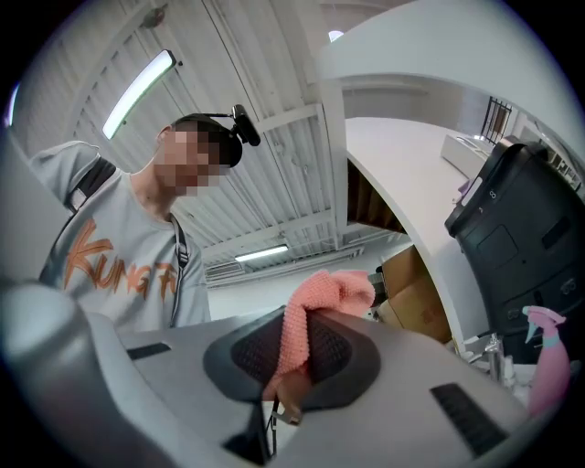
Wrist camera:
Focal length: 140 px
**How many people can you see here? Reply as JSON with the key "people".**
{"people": 1}

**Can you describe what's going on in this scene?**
A person in a light printed sweatshirt, with a device strapped to their head, stands in a room with a white metal ceiling and tube lights. In front of the camera, a coral-coloured cloth hangs over a dark part of a grey and black object. On the right there are a curved white surface, a large black case and a spray bottle.

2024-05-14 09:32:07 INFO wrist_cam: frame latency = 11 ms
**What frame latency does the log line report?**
The log line reports a frame latency of 11 ms.

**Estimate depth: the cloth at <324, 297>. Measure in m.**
About 0.10 meters from the camera.

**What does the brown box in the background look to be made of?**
It looks to be made of cardboard.

